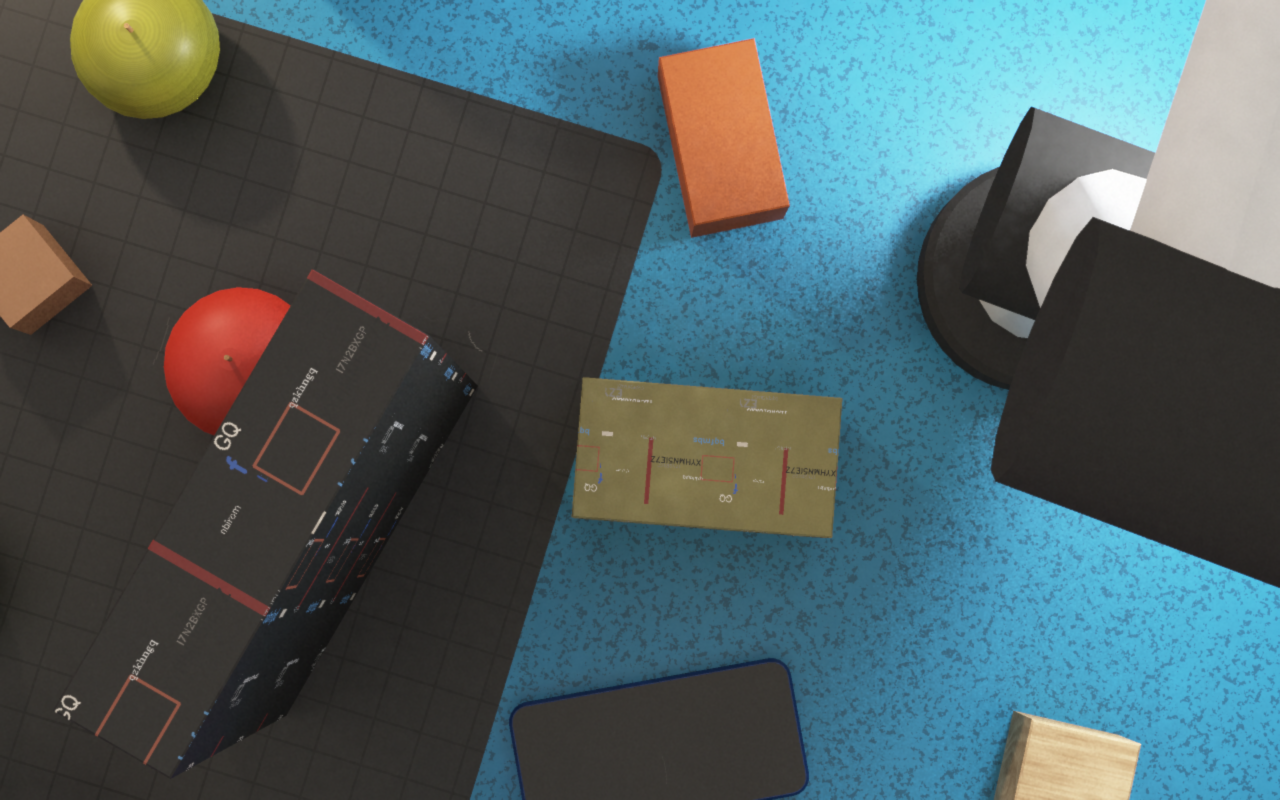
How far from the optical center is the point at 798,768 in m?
1.155

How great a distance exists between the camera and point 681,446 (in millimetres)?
1091

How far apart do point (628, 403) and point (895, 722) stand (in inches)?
8.87

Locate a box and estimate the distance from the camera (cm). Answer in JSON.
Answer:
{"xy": [707, 458], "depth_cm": 109.0}

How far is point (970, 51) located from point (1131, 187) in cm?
27.8

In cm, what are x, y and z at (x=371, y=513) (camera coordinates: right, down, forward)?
(-12.1, 5.1, 102.2)

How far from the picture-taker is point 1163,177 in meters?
0.729

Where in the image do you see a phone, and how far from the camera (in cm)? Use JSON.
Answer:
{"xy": [666, 739], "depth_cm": 115.5}

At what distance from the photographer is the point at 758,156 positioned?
1.132 metres

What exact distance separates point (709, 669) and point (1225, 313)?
1.735ft

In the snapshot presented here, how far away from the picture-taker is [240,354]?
1.102 m

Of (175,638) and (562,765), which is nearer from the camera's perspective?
(175,638)

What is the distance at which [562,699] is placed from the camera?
1.156m

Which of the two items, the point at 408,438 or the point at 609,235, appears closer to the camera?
the point at 408,438

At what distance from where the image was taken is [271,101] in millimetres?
1181

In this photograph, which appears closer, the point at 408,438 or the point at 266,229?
the point at 408,438

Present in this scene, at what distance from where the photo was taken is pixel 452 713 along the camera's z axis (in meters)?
1.163

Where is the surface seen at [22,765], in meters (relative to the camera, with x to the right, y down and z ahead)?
(-0.315, 0.186, 1.160)

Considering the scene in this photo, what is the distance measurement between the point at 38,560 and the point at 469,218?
0.926 ft
